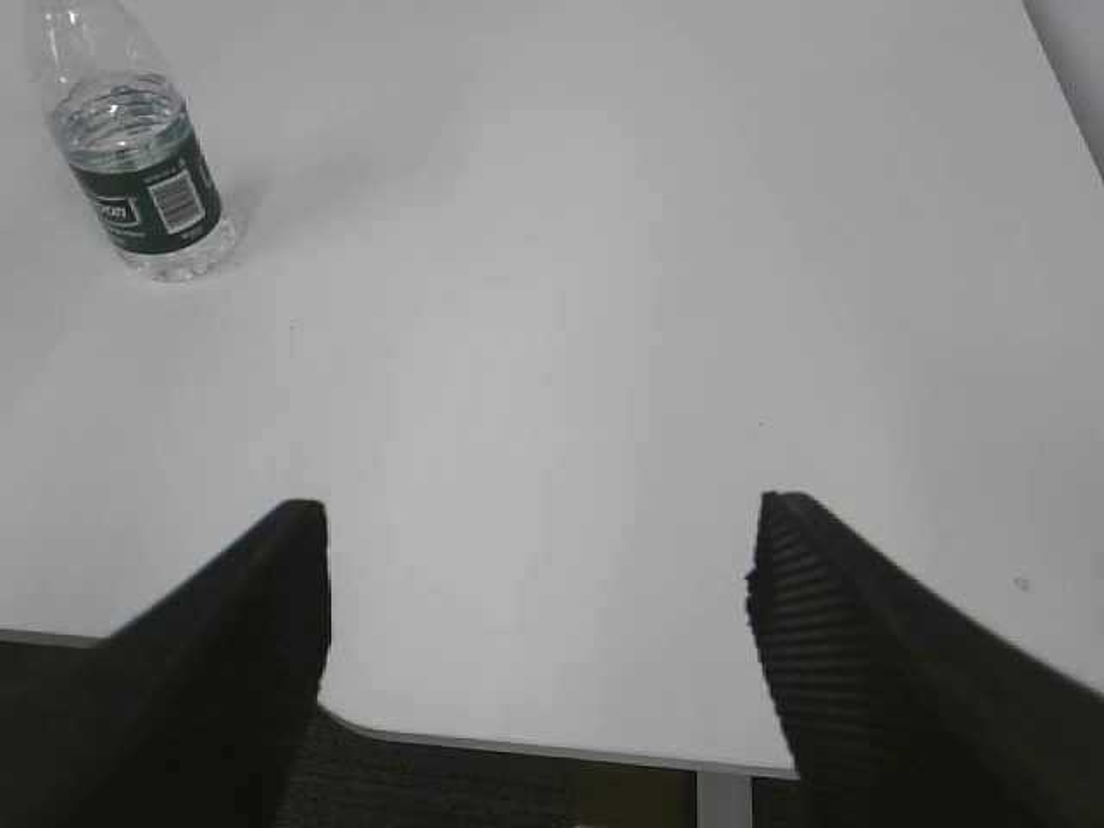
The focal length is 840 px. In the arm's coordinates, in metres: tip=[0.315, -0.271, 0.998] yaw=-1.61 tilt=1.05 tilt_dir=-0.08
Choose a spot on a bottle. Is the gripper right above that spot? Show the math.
Bottle: at (137, 164)
Spot straight below the gripper: (497, 824)
Offset right in the image ≈ -0.166 m
Offset up in the image ≈ 0.252 m
Image right, in the arm's axes = (cos(yaw), sin(yaw)) = (cos(-1.61), sin(-1.61)) = (-0.039, -0.999)
Image up, in the arm's axes = (-sin(yaw), cos(yaw)) = (0.999, -0.039)
Move = offset right * image right + offset up * image up = -0.166 * (-0.039, -0.999) + 0.252 * (0.999, -0.039) = (0.258, 0.156) m
New position = tip + move = (0.315, -0.271) + (0.258, 0.156) = (0.573, -0.115) m
Distance to move = sqrt(0.258^2 + 0.156^2) = 0.301 m
Lined up (within 0.02 m)? 0.301 >= 0.02, so no
